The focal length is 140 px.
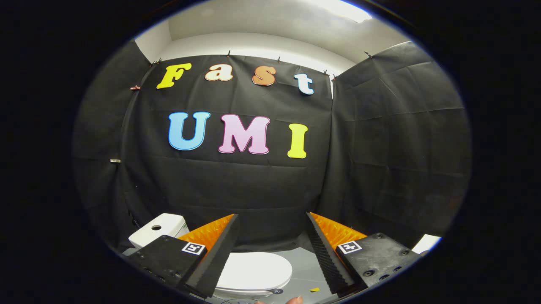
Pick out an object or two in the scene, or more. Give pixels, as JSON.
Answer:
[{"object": "grey floor", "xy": [306, 270]}, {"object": "white cistern", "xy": [159, 228]}]

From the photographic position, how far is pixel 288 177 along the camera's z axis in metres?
1.049

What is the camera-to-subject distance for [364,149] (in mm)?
857

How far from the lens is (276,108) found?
1050mm

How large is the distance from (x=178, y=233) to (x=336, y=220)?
1160 millimetres

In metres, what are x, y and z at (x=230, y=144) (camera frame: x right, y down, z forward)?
(-0.300, -0.106, 0.913)

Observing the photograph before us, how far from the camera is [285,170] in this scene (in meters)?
1.041

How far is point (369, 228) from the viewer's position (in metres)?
0.676

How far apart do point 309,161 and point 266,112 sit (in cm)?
57.4

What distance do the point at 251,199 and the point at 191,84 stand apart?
1.155 meters

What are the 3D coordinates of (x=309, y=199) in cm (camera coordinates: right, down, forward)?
(30.8, 41.8, 113.3)

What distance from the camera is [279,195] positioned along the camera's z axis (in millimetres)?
1023

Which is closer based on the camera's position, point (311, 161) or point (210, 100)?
point (210, 100)

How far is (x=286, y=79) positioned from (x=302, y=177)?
102.9 cm

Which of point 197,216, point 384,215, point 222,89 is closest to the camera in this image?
point 384,215

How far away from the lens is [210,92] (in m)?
0.883

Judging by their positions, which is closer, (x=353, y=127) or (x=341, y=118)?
(x=353, y=127)

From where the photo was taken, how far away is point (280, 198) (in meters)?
1.029
